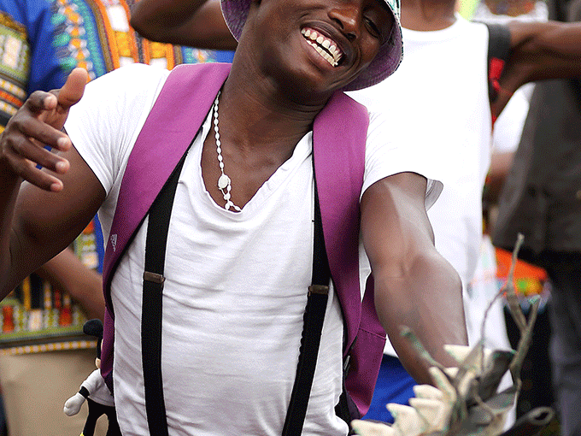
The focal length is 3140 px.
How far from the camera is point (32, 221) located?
20.5ft

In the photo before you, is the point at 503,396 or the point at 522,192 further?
the point at 522,192

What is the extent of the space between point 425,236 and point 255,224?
0.43 meters

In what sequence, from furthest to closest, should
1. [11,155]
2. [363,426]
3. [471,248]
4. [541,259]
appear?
[541,259] > [471,248] > [11,155] > [363,426]

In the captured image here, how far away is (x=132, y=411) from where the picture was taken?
20.8 feet

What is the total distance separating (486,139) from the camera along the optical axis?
29.1 feet

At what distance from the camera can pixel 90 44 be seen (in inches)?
370

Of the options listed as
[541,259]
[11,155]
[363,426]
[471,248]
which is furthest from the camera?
[541,259]

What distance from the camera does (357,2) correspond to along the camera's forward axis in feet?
20.5

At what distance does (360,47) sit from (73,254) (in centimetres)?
309

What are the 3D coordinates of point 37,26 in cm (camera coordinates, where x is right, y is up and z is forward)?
(-76, 58, 945)

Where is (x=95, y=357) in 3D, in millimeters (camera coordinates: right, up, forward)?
(-581, -415, 9315)

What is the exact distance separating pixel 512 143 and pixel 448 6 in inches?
233

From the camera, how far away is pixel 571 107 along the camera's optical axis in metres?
11.5

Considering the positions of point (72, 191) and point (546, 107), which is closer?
point (72, 191)

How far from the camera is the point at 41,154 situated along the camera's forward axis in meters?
5.63

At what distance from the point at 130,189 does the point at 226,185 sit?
193 mm

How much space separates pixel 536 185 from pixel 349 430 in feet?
17.0

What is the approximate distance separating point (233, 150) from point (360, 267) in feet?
1.18

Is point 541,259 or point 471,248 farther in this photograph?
point 541,259

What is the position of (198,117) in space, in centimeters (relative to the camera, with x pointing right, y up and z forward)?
(-19, 20, 633)

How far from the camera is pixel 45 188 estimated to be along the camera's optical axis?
5.67m

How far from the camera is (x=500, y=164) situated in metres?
14.2
